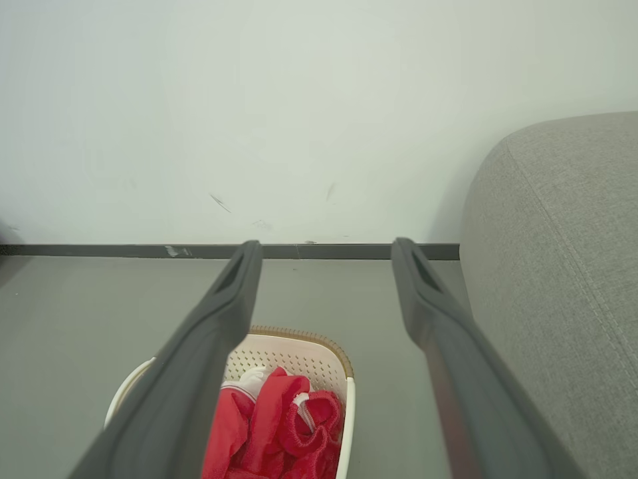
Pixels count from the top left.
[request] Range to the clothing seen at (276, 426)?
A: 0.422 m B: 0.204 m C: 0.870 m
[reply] A
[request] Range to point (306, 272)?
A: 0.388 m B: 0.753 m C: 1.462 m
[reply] B
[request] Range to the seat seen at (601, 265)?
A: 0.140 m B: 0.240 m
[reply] B
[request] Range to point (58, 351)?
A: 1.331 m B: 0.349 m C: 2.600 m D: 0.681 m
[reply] D
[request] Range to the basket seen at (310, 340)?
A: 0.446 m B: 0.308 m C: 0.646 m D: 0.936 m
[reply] A
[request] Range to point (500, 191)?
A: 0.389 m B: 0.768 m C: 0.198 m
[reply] A
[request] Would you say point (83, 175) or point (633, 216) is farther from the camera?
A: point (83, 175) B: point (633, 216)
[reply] A
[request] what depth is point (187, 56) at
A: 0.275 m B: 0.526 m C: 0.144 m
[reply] B
